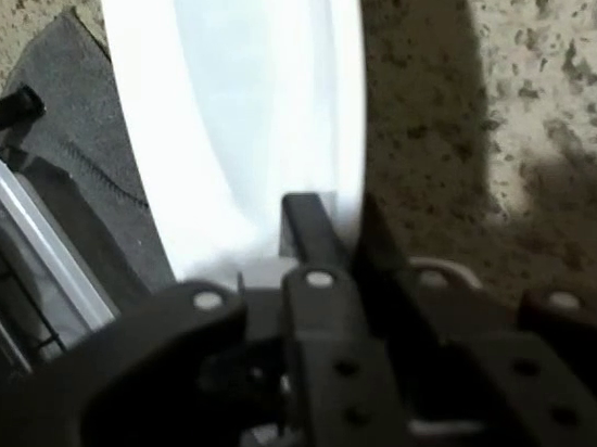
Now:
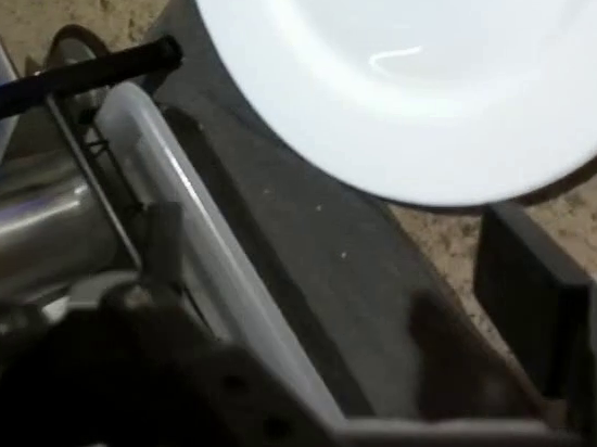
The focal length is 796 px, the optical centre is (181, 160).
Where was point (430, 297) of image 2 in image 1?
hidden
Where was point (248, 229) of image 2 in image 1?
[127, 280]
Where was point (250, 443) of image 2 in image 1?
on the gripper
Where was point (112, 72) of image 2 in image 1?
out of view
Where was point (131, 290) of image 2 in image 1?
on the gripper
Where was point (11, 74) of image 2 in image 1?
out of view
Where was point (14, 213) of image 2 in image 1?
out of view
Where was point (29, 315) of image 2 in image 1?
on the gripper
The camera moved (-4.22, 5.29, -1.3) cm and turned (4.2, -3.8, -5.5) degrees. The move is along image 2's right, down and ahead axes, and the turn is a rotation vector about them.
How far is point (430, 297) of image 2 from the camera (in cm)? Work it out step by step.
Match in image 1: hidden, so can't triangulate
Estimated depth ≈ 33.7 cm
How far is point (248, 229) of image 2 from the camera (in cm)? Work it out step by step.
Match in image 1: (127, 280)
Lens distortion: small
With the camera's turn undone = (127, 280) rotated by (-4.2, 3.8, 5.5) degrees = (165, 337)
Disparity in y = 337 - 229 = 108 px
Pixels from centre = 337 - 160 = 177 px
Depth = (focal length * move down - pixels from centre * move ahead) / disparity = (796 * 5.29 - 177 * (-1.3)) / 108 = (4210.84 - (-230.1)) / 108 = 4440.94 / 108 = 41.1 cm
